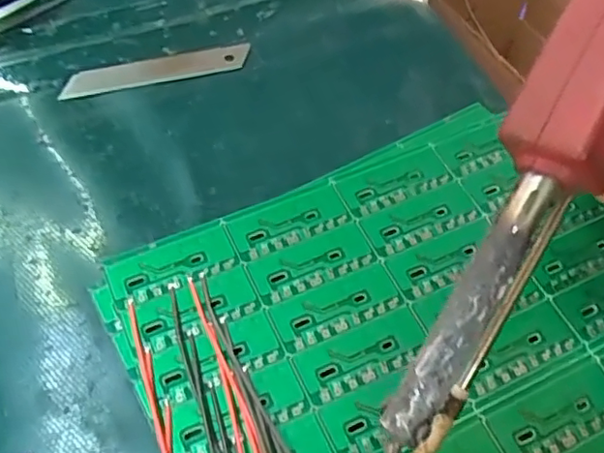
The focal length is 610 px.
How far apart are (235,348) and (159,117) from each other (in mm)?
144

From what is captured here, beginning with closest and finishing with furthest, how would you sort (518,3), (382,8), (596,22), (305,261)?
(596,22) < (305,261) < (382,8) < (518,3)

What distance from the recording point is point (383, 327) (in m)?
0.219

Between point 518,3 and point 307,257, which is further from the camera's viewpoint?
point 518,3

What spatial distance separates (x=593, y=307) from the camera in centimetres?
22.4

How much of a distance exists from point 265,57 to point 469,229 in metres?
0.155

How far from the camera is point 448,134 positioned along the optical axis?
0.891 ft

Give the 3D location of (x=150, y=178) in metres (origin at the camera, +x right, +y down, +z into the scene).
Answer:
(-0.071, -0.022, 0.285)

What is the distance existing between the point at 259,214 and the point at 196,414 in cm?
8.1

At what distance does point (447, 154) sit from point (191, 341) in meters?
0.132

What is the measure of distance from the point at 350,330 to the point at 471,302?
0.062 metres

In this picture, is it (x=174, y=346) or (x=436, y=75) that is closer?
(x=174, y=346)

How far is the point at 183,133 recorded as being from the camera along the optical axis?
30.2 cm

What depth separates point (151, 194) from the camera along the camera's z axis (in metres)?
0.281

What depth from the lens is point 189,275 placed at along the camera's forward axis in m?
0.226

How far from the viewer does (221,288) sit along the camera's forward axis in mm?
224

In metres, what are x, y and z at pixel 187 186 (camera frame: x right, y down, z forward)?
(-0.053, -0.019, 0.285)

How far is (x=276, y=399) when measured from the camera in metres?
0.202

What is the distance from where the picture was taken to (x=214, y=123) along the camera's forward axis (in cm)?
30.7

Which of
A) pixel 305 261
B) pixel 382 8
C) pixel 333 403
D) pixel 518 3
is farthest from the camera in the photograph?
pixel 518 3

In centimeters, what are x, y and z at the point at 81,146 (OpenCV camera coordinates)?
(-10.6, -3.8, 29.4)

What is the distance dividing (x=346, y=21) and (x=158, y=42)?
10.8cm

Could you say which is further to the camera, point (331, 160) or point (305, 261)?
point (331, 160)
